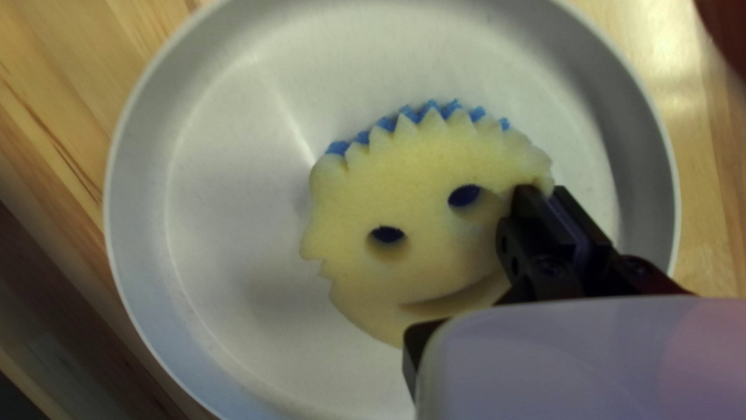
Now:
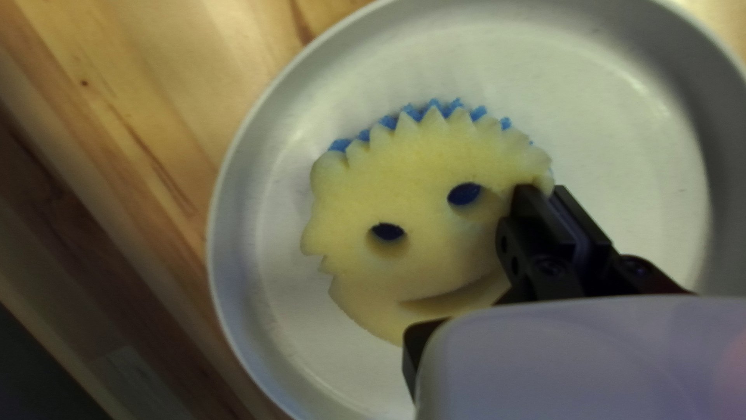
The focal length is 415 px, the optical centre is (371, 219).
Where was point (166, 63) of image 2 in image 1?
[61, 41]
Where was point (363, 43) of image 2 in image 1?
[257, 27]
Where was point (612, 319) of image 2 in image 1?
on the gripper
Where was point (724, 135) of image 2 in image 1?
[625, 134]
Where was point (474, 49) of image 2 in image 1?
[374, 38]
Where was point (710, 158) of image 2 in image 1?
[616, 157]
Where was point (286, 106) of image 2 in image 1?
[181, 89]
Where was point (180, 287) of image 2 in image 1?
[92, 272]
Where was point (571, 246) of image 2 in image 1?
on the gripper
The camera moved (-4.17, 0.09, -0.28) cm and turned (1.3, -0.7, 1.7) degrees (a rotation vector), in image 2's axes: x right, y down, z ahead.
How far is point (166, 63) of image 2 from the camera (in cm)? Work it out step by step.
In image 1: (61, 41)
Lens distortion: small
With the camera's turn undone = (61, 41) rotated by (-1.3, 0.7, -1.7) degrees = (67, 63)
Parallax in x = 67 - 166 = -99 px
Pixels from centre = 67 - 371 = -304 px
Depth = (focal length * move right - pixels from centre * move ahead) / parallax = (415 * (-4.17) - (-304) * (-0.28)) / (-99) = (-1730.55 - 85.12) / (-99) = -1815.67 / (-99) = 18.3 cm
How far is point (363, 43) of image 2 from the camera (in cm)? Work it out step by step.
In image 1: (257, 27)
Lens distortion: small
With the camera's turn undone = (257, 27) rotated by (-1.3, 0.7, -1.7) degrees = (258, 42)
Parallax in x = 258 - 363 = -105 px
Pixels from centre = 258 - 371 = -113 px
Depth = (focal length * move right - pixels from centre * move ahead) / parallax = (415 * (-4.17) - (-113) * (-0.28)) / (-105) = (-1730.55 - 31.64) / (-105) = -1762.19 / (-105) = 16.8 cm
